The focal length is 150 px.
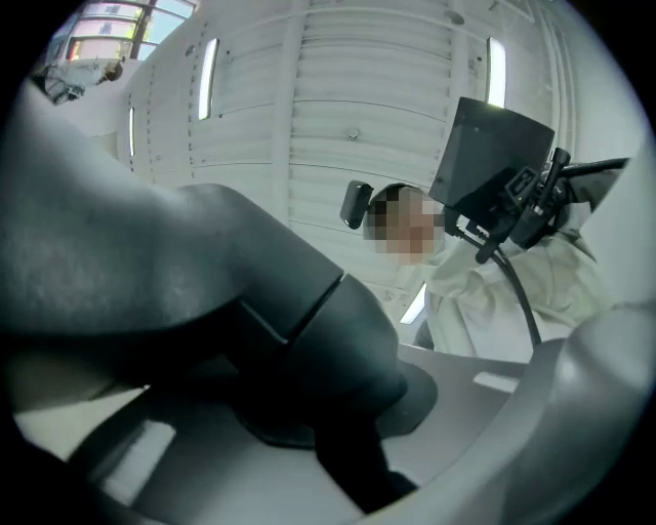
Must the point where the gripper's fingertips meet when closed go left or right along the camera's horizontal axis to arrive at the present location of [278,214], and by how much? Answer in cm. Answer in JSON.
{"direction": "left", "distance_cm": 61.2}

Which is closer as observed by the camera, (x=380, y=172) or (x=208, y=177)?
(x=380, y=172)

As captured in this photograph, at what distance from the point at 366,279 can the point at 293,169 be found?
5.635 feet

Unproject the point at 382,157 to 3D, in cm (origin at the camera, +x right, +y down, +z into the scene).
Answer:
(55.1, -103.3, 133.1)

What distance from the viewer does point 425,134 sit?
109.8 centimetres

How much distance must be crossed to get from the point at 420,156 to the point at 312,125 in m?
1.142

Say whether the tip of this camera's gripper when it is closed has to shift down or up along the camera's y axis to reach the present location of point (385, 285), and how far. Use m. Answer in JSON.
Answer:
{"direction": "down", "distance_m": 0.305}

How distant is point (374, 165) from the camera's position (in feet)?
4.587

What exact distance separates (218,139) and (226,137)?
0.474 ft

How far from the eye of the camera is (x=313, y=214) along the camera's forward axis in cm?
187.2

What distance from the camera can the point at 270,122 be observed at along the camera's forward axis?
1.348m

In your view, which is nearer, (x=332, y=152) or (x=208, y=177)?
(x=332, y=152)

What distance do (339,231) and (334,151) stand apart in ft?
2.999

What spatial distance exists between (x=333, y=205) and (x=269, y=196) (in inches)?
33.50

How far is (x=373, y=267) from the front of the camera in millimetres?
2035

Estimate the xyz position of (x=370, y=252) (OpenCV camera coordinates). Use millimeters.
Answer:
(550, -102, 1940)

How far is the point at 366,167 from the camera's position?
1429 mm

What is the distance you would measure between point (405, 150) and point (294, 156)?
3.823 feet

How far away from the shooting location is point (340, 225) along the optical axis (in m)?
1.851

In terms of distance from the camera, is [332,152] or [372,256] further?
[372,256]

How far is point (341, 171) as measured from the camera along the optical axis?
151.3 cm

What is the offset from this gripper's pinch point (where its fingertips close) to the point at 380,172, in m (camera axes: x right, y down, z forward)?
(0.537, -0.956, 1.309)

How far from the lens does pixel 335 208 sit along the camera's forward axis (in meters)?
1.759

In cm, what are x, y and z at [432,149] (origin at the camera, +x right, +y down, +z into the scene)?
(102.2, -109.4, 115.1)

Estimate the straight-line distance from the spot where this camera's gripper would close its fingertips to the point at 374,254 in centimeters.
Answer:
192.5
